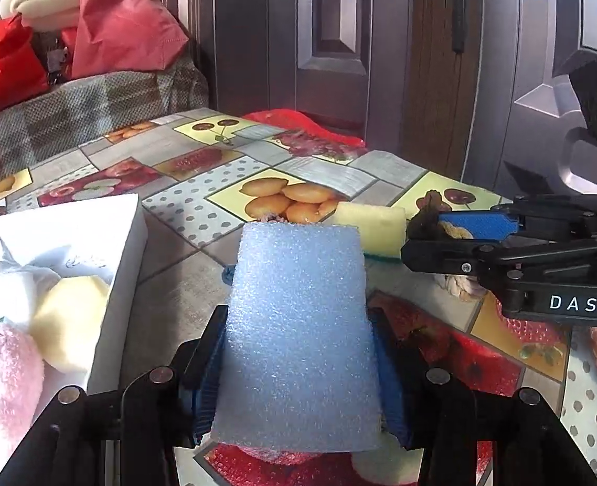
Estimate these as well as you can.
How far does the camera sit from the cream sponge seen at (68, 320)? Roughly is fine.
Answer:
15 cm
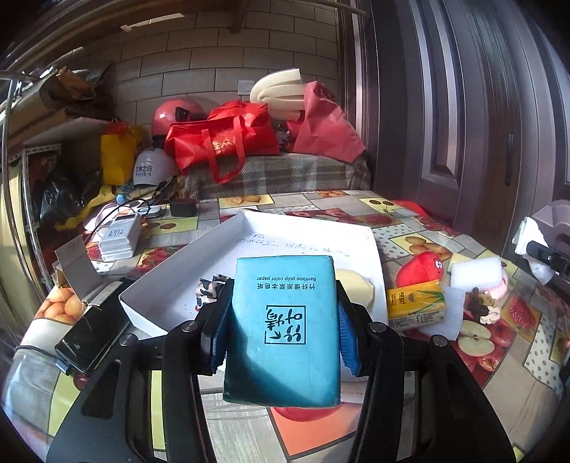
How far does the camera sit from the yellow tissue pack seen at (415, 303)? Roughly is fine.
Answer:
18 cm
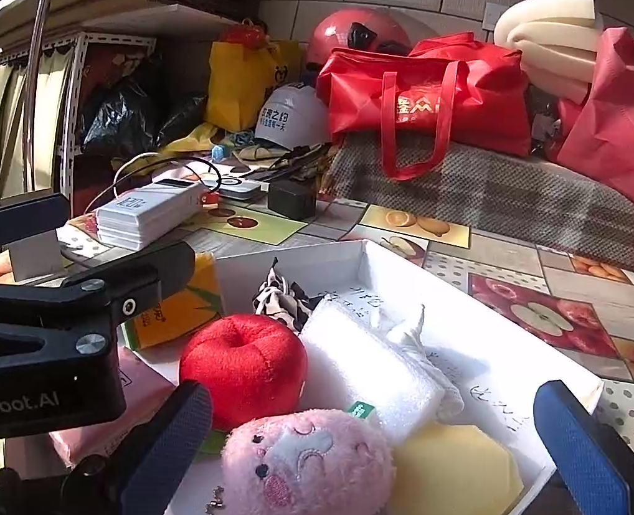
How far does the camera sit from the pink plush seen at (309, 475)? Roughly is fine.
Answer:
12 cm
